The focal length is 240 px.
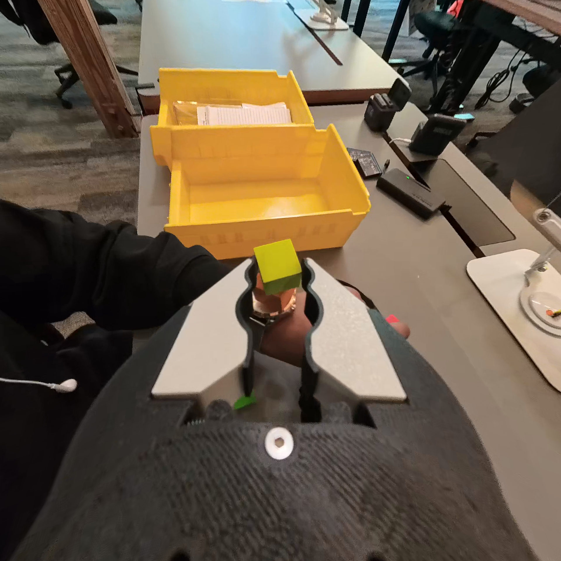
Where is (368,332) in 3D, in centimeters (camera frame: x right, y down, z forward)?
(3.0, 1.8, 8.2)

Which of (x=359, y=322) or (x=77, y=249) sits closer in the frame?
(x=359, y=322)

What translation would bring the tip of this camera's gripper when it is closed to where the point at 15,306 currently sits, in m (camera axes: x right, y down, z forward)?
(-0.286, 0.043, 0.101)

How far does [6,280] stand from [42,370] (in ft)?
0.32

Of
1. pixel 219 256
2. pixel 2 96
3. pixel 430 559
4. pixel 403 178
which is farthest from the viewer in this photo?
pixel 2 96

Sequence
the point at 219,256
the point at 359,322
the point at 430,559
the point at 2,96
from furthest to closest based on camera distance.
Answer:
1. the point at 2,96
2. the point at 219,256
3. the point at 359,322
4. the point at 430,559

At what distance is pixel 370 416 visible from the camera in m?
0.06

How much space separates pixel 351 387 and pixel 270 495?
32 mm

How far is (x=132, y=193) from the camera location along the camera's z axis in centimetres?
139.5

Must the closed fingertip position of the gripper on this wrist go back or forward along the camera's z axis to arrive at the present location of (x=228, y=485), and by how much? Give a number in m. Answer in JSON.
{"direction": "back", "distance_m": 0.109}

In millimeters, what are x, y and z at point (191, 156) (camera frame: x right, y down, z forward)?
(-159, -223, 423)

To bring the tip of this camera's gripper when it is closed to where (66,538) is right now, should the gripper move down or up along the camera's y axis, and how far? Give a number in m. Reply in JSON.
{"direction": "down", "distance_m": 0.056}

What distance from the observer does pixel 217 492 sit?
0.04m

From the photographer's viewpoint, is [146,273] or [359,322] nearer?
[359,322]

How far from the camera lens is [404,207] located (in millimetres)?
481

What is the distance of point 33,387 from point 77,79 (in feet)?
8.56

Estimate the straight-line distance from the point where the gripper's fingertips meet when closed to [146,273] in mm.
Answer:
186

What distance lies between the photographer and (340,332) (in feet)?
0.27

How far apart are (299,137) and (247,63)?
19.01 inches

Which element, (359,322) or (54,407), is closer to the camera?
(359,322)

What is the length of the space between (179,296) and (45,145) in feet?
6.97

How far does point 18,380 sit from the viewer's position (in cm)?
21.3

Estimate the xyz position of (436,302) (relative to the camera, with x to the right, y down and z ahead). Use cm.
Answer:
(24.9, 3.5, 37.7)

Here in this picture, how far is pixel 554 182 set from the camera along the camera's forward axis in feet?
0.93

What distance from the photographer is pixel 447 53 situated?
6.714 feet

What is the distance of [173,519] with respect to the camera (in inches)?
1.57

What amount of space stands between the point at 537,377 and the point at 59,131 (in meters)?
2.58
